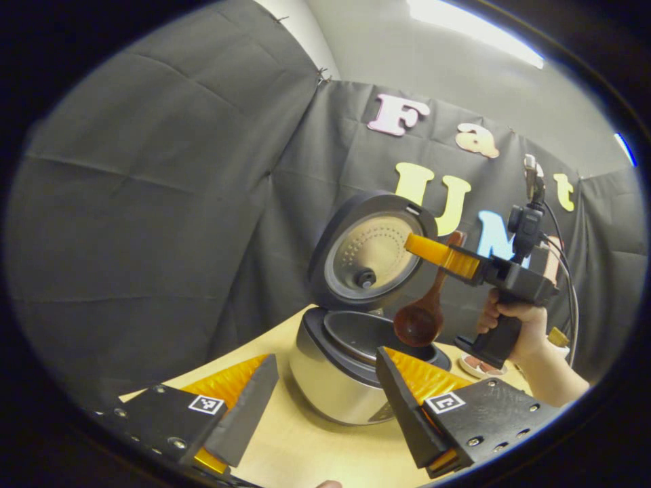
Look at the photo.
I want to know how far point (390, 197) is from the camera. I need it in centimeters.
about 33.1cm
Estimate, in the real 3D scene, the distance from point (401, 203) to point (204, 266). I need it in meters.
about 0.687m
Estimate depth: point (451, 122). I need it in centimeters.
about 81.0cm
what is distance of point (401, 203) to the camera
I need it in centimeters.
about 34.4cm
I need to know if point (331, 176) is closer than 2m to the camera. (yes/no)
yes
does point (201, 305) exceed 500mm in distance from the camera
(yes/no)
yes
